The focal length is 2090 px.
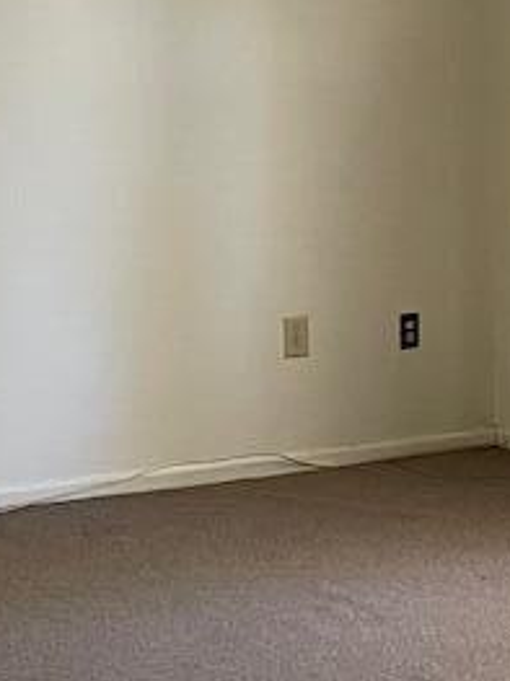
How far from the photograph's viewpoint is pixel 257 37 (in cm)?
586

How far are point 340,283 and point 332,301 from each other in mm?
57

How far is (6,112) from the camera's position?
18.2 feet

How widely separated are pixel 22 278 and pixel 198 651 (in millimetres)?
1591

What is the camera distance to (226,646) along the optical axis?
14.4 feet

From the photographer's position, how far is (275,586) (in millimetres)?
4823

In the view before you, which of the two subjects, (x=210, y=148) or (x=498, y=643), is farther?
(x=210, y=148)

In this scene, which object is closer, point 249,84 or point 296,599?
point 296,599

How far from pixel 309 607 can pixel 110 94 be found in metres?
1.69

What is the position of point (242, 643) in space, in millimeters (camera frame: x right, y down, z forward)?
(-27, 638, 4391)

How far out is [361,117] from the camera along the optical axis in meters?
6.04

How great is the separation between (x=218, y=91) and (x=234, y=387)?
83cm

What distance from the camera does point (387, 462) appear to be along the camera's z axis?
6.11m

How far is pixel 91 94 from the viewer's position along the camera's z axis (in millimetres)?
5636

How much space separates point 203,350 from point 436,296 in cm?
78

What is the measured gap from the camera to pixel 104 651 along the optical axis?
435 cm

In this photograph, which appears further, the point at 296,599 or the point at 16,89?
the point at 16,89

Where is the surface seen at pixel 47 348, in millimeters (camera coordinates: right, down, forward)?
(-561, 21, 5670)

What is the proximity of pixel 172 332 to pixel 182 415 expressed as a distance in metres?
0.24

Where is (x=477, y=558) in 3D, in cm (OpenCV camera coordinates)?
(54, 52, 502)

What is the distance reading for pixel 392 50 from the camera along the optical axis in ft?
19.9
